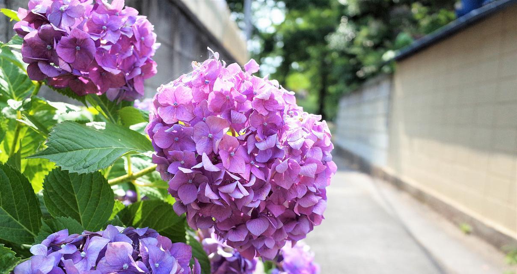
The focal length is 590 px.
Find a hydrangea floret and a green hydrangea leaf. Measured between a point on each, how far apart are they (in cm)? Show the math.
Hydrangea floret: at (241, 156), depth ≈ 50.6 cm
Green hydrangea leaf: at (90, 146), depth ≈ 52.7 cm
Difference across the image ≈ 13.5 cm
Depth difference = 52.7 - 50.6 = 2.1 cm
Straight-line distance = sqrt(difference across the image^2 + depth difference^2) = sqrt(13.5^2 + 2.1^2) = 13.7 cm
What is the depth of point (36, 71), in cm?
57.6
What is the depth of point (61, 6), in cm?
55.3
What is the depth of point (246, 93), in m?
0.53
